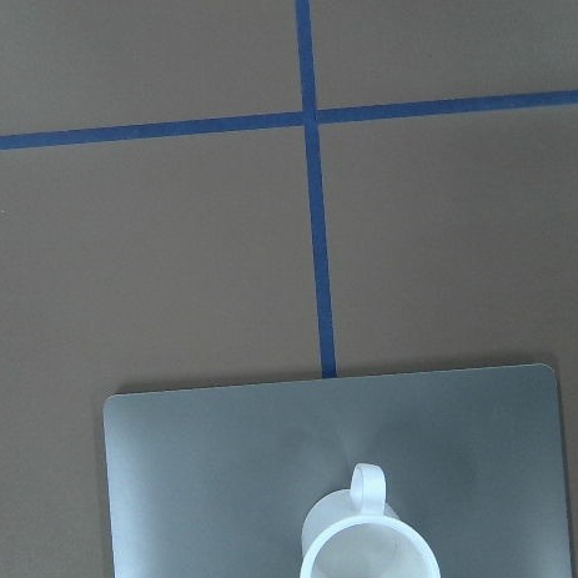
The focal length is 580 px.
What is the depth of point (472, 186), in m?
0.401
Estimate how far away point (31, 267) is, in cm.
41.2
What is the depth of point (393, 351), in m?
0.402
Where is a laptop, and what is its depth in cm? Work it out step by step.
Position in the image: (216, 488)
Opposite edges: (110, 511), (566, 480)
Size in pixels = √((566 − 110)² + (511 − 480)²) = 457 px
Actual size ≈ 30.8 cm
Distance = focal length × actual size ÷ size in pixels = 580 × 30.8 ÷ 457 = 39.1 cm
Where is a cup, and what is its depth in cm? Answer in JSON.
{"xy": [368, 568], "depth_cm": 38.4}
